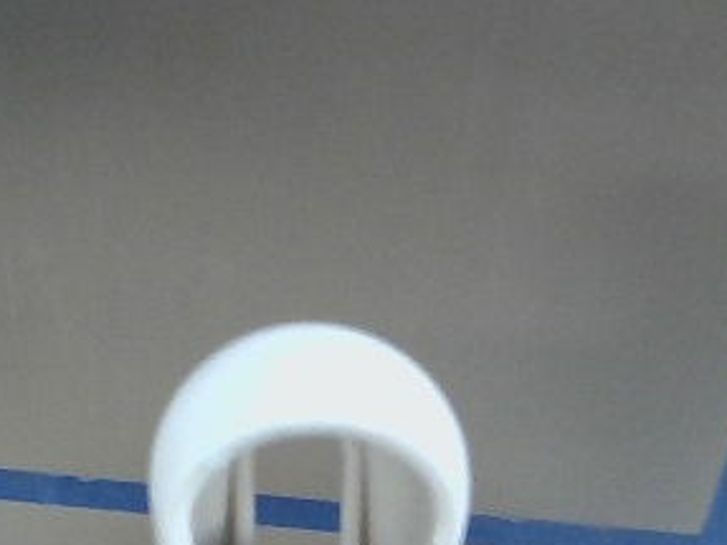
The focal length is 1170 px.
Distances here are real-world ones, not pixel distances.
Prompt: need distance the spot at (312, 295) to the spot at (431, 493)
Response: Around 14.0 centimeters

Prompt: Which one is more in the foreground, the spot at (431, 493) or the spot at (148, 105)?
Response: The spot at (431, 493)

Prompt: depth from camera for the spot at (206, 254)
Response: Around 25.9 centimeters

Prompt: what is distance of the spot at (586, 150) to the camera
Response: Around 25.3 centimeters

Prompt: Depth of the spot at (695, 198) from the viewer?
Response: Around 25.8 centimeters

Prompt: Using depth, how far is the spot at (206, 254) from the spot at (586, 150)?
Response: Around 8.3 centimeters

